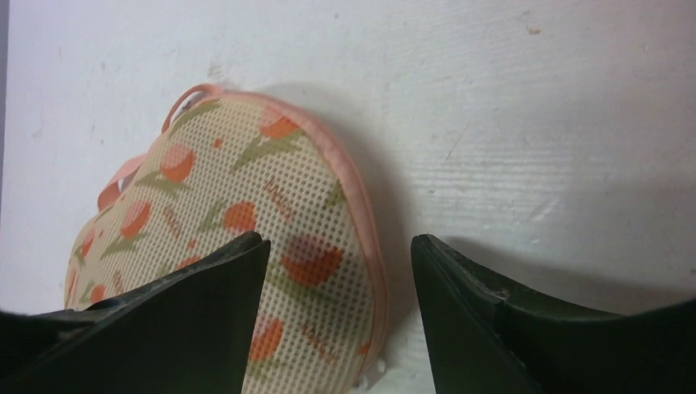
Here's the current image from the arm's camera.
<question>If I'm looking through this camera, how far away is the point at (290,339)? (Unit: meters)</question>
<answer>0.157 meters</answer>
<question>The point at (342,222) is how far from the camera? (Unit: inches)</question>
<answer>5.9 inches</answer>
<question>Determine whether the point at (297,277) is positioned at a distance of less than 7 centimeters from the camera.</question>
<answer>no</answer>
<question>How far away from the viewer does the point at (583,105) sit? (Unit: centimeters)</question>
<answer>13.6 centimeters</answer>
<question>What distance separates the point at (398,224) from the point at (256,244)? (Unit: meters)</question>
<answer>0.075 meters</answer>
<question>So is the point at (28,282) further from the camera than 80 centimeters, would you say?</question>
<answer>no</answer>
